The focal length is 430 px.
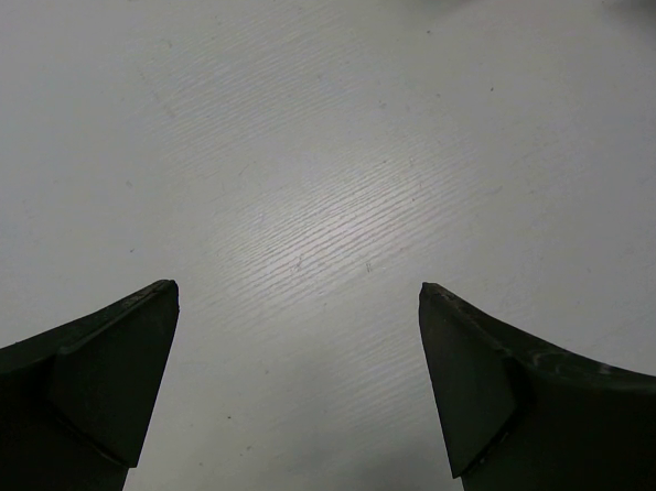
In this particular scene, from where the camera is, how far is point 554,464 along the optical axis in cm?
6.9

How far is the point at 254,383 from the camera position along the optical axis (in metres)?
0.289

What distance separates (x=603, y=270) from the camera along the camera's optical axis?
289 mm

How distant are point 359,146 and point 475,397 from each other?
242mm

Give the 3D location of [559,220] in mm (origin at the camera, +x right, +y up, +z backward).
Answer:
(157, 17, -297)

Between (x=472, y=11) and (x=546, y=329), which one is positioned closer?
(x=546, y=329)

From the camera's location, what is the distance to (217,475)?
0.279 metres

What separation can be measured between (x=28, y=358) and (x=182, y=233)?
0.240m

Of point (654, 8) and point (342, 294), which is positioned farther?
point (654, 8)

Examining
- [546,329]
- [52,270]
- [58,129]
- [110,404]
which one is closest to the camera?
[110,404]

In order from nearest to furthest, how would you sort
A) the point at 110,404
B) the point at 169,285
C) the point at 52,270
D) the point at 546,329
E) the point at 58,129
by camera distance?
the point at 110,404
the point at 169,285
the point at 546,329
the point at 52,270
the point at 58,129

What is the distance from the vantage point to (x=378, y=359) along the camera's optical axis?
28.7 cm

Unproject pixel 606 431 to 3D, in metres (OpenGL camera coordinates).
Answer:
(0.035, -0.024, -0.056)

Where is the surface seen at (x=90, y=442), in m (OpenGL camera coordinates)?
(-0.052, -0.043, -0.092)

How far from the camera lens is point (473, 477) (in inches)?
3.96

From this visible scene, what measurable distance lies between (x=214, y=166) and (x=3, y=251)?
0.573 ft

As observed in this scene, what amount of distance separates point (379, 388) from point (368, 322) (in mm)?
43

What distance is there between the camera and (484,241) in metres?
0.298

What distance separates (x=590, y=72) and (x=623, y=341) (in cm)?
19.0

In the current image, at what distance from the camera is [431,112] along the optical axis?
1.042ft

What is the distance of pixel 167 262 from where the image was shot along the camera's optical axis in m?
0.308

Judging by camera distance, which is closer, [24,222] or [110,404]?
[110,404]

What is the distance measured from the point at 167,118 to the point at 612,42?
33.6 cm
